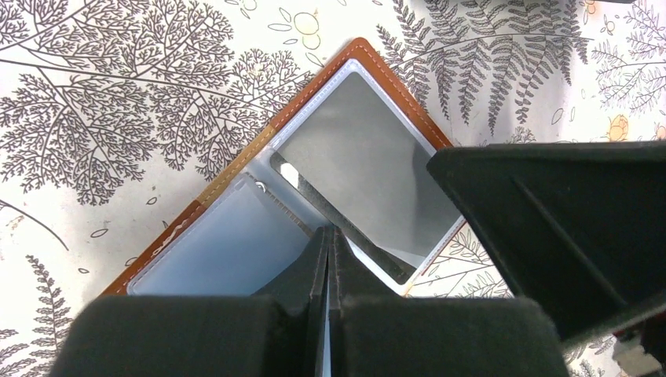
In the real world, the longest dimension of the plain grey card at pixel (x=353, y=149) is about 0.087 meters.
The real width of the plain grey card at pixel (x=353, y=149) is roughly 0.051 meters.
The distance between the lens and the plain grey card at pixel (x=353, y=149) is 0.153 meters.
